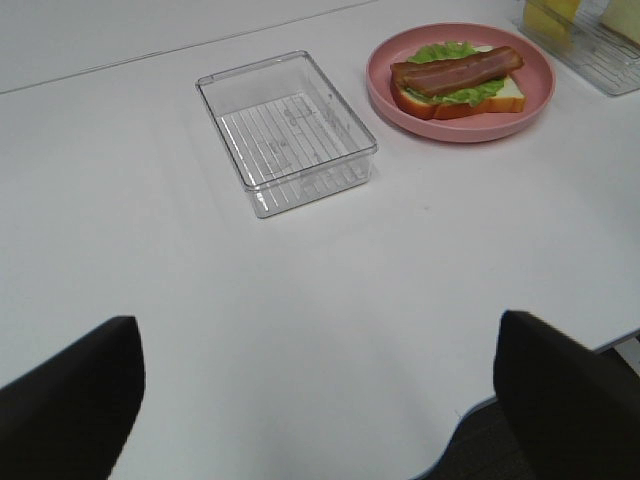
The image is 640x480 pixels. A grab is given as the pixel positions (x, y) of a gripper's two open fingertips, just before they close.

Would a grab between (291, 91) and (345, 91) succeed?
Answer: No

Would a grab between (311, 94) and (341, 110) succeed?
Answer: No

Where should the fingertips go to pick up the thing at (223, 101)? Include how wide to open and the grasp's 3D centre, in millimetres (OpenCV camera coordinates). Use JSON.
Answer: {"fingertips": [[310, 115], [352, 101]], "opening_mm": 51, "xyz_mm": [15, -122, 548]}

